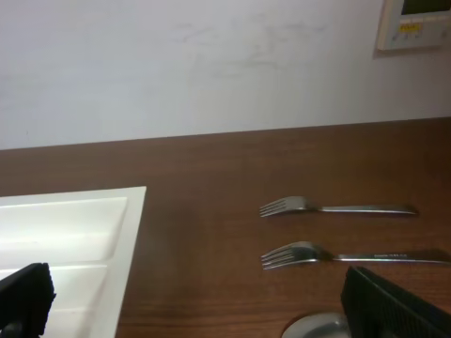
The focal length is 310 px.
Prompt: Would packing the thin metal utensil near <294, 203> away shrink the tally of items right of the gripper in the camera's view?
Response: Yes.

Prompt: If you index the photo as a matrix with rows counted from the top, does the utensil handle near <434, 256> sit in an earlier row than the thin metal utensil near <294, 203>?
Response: No.

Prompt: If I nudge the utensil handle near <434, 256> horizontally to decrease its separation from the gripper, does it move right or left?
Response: Left.

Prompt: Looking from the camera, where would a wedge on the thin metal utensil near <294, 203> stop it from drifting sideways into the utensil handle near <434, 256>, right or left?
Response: Right.

